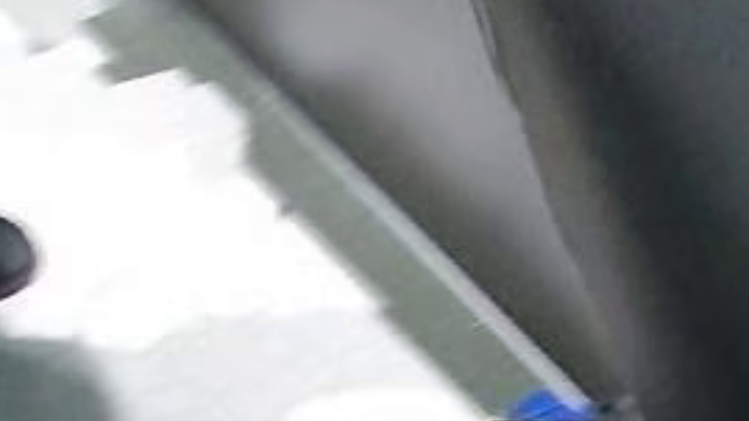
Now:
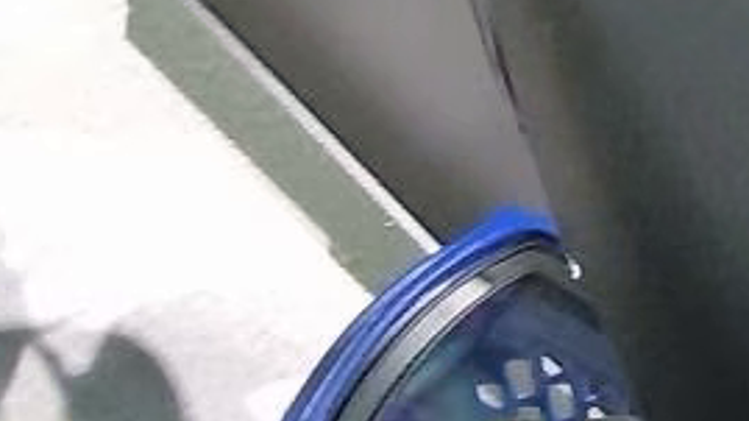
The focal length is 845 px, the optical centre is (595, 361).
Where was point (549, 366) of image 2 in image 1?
out of view
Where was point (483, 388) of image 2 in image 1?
out of view
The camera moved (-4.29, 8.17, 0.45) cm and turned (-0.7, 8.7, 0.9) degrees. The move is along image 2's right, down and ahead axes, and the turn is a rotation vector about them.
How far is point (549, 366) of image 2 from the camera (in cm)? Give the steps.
In image 1: out of view, so can't triangulate
Estimated depth ≈ 44.1 cm
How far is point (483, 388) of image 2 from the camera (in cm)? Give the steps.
In image 1: out of view, so can't triangulate
Estimated depth ≈ 45.1 cm
